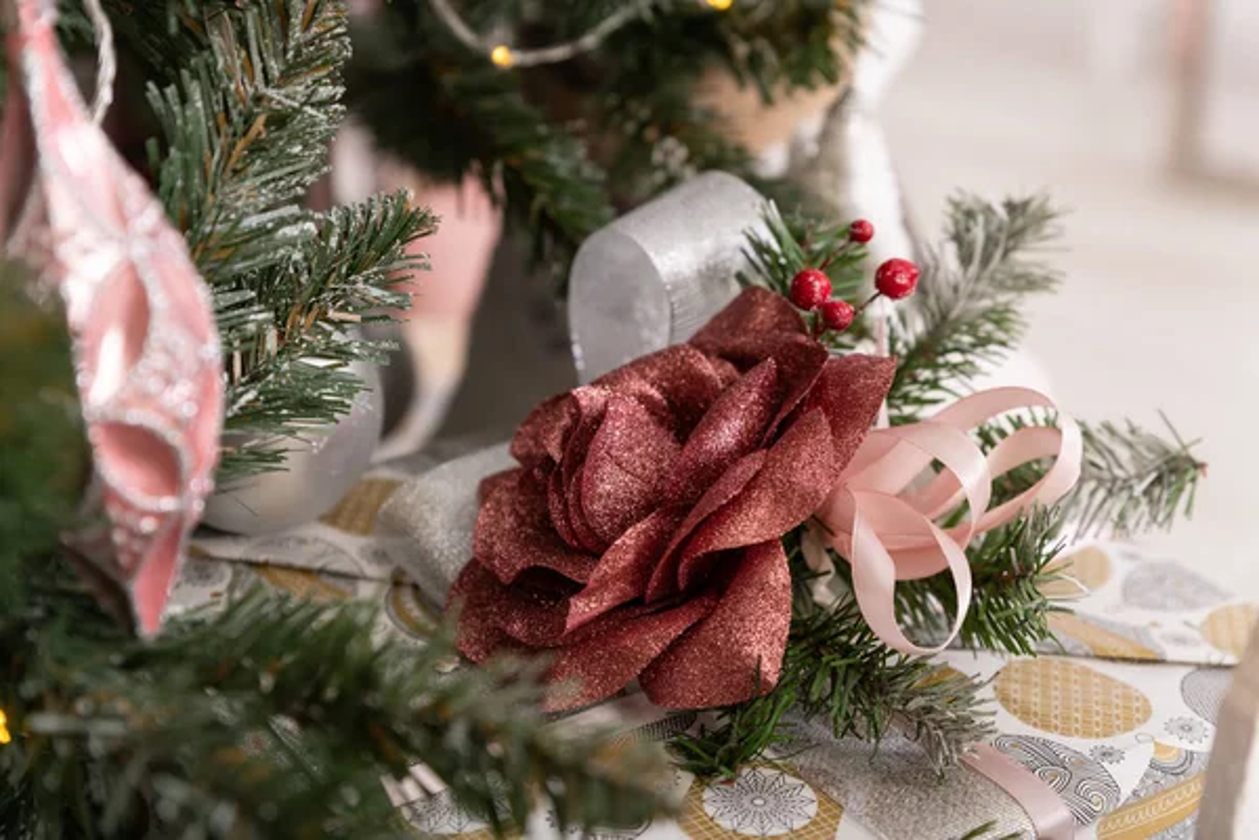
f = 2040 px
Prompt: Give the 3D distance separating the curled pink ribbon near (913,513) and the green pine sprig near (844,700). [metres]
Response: approximately 0.055 metres

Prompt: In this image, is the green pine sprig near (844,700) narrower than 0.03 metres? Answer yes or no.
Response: no

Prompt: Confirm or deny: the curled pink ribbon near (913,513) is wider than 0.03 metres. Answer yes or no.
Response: yes

